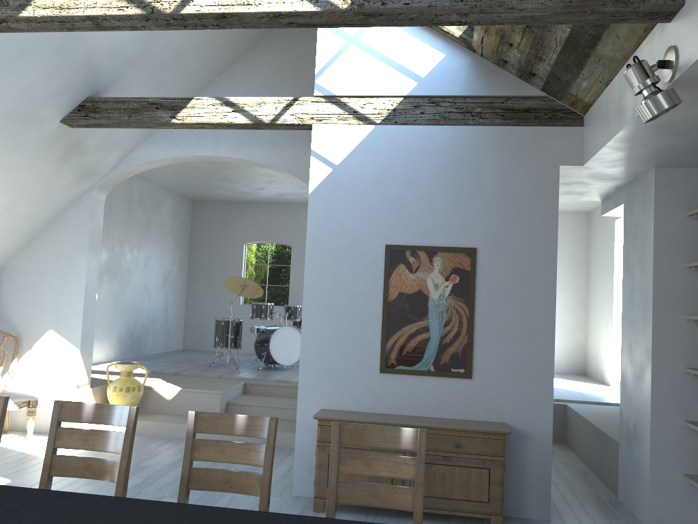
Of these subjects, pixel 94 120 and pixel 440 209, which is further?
pixel 94 120

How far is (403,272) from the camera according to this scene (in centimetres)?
494

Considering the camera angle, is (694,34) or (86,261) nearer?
(694,34)

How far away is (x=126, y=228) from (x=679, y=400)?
26.1 feet

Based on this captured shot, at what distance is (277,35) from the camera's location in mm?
6591

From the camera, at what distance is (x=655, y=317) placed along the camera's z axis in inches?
183

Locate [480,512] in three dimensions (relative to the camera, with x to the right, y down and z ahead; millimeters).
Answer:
(958, 1824, 4414)

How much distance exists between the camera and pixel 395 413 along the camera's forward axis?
4.87 meters

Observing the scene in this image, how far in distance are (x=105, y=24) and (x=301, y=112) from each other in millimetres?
2009

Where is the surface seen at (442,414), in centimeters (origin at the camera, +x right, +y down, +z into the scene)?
(74, 122, 482)

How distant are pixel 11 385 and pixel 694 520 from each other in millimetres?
6589

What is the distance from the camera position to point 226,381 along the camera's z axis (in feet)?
26.3

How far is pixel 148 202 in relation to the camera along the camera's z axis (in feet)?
33.5

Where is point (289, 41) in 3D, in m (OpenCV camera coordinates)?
(-0.65, -2.40, 6.57)

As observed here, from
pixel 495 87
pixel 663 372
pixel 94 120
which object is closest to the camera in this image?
pixel 663 372

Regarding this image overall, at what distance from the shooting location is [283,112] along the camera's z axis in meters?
5.20

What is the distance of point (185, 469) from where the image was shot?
3.01 metres

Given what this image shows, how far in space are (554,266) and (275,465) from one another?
319cm

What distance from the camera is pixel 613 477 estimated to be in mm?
5452

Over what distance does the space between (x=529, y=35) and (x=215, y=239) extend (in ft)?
28.7

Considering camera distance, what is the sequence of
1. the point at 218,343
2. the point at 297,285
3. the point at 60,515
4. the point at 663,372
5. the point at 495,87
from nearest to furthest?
1. the point at 60,515
2. the point at 663,372
3. the point at 495,87
4. the point at 218,343
5. the point at 297,285

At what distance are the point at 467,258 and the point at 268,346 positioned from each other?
195 inches

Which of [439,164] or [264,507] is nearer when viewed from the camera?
[264,507]
